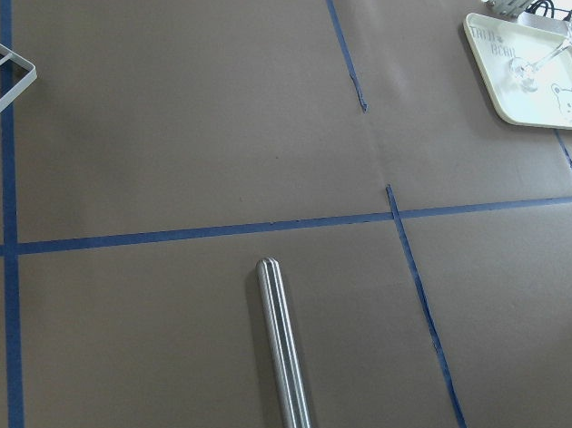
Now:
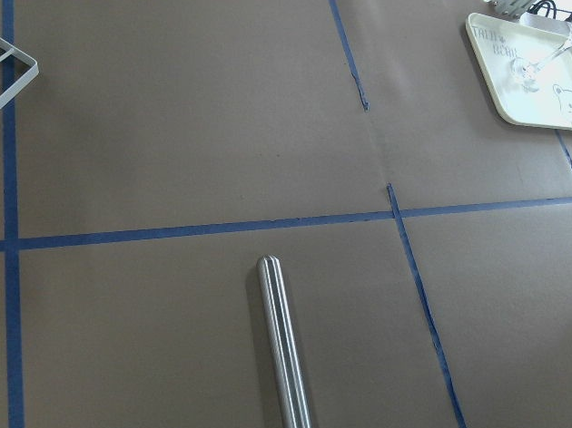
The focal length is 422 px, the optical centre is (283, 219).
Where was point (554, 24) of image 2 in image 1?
[552, 23]
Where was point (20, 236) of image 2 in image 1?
[19, 240]
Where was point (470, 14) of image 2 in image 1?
[468, 15]
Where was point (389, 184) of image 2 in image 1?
[389, 185]
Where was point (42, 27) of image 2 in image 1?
[40, 31]
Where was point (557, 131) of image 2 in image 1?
[556, 131]
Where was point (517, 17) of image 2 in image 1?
[515, 17]
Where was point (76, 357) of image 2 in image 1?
[76, 362]
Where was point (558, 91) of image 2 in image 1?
[557, 90]
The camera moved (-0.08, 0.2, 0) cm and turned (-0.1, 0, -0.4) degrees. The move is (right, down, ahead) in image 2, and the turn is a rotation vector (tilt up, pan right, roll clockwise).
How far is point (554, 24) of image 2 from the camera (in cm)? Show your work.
Match in image 1: (552, 23)
Lens distortion: small
With the camera's turn undone = (552, 23) rotated by (0.1, 0, 0.4) degrees = (554, 24)
Shift in x = 554 - 554 = 0 px, too small to triangulate
Depth ≈ 86.3 cm
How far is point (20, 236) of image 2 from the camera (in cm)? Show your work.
Match in image 1: (19, 240)
Lens distortion: small
With the camera's turn undone = (19, 240) rotated by (0.1, 0, 0.4) degrees = (19, 237)
Shift in x = 19 - 20 = -1 px, too small to triangulate
Depth ≈ 34.9 cm
